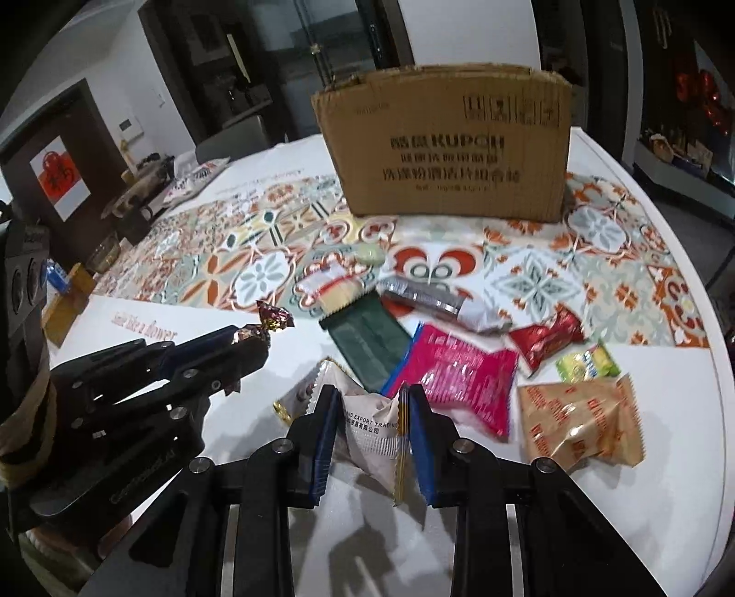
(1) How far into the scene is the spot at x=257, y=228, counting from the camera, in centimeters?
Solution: 37.1 centimeters
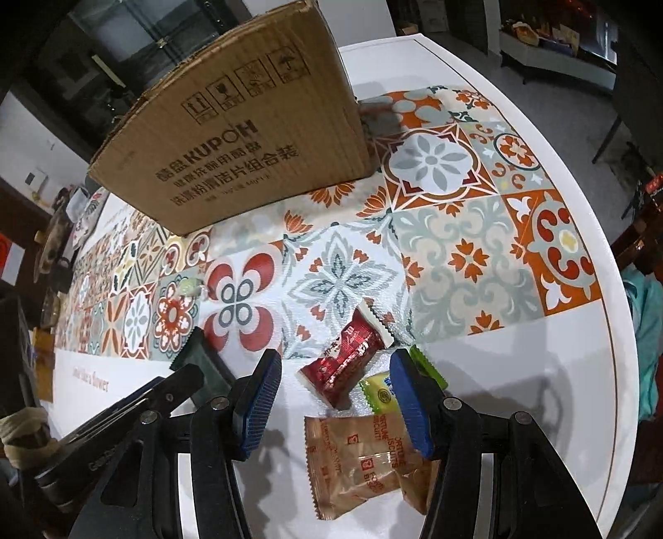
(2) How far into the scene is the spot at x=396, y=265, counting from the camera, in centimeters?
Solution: 17.1 centimeters
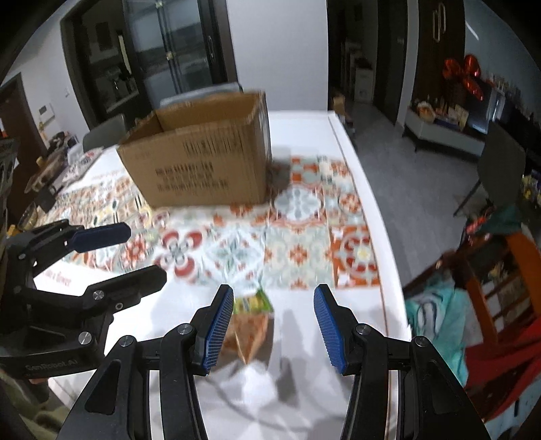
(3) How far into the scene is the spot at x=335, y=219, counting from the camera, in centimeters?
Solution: 31.0 centimeters
